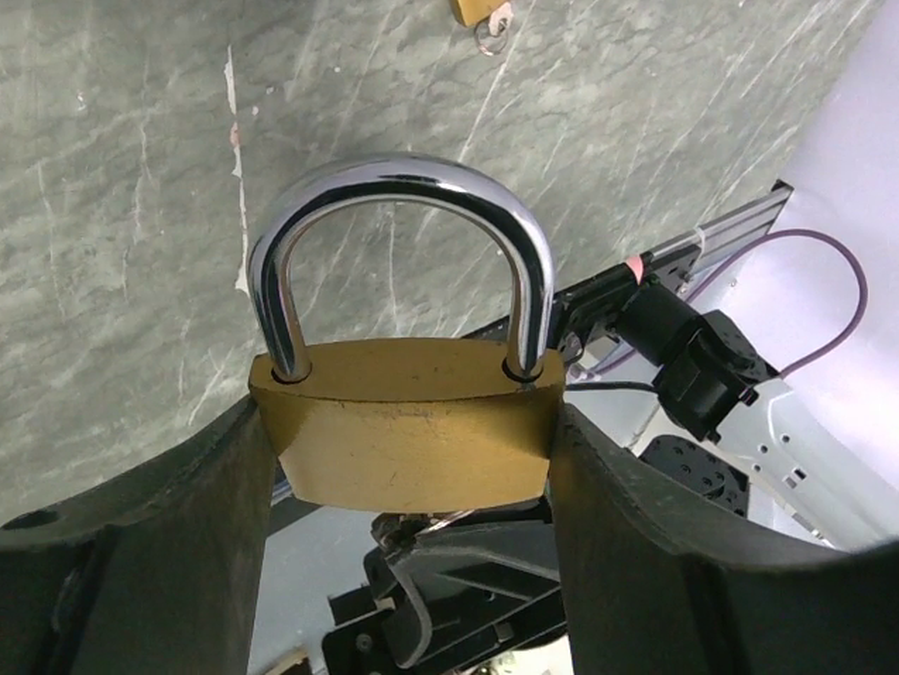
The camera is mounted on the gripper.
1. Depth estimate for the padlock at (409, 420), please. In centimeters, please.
12.0 cm.
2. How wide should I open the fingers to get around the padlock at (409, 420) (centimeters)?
5.5 cm.
